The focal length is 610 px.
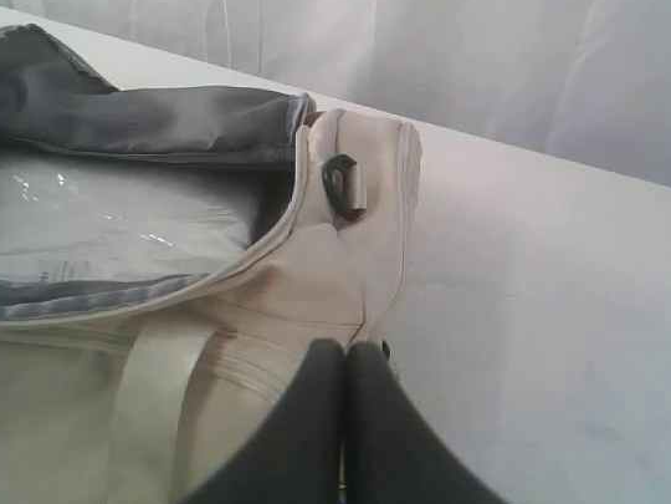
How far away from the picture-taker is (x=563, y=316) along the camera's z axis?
53.0cm

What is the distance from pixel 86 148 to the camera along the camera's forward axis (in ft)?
1.587

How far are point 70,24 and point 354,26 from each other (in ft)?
1.492

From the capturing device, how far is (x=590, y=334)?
1.700ft

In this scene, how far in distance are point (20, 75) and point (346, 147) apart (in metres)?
0.311

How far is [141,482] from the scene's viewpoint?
31.7cm

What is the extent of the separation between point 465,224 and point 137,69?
0.471 meters

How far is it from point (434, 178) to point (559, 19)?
227 millimetres

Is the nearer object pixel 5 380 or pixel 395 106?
pixel 5 380

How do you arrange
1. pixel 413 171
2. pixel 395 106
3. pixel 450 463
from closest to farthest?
pixel 450 463, pixel 413 171, pixel 395 106

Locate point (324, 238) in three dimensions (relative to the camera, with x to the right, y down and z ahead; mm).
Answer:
(-6, -7, 329)

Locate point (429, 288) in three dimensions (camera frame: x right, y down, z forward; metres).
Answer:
(0.083, 0.032, 0.544)

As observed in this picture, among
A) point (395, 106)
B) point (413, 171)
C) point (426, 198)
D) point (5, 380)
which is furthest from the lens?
point (395, 106)

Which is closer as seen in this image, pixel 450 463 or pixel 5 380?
pixel 450 463

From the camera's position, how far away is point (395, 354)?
0.490 meters

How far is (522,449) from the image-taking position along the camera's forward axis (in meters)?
0.438

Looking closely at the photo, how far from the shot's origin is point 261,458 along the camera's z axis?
7.8 centimetres

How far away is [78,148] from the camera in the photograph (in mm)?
484

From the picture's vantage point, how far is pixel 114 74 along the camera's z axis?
774mm

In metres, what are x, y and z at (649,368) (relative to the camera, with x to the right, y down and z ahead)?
(0.251, 0.093, 0.495)

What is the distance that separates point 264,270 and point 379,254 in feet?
0.249

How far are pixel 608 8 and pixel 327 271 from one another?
1.684 feet

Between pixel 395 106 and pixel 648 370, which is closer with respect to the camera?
pixel 648 370
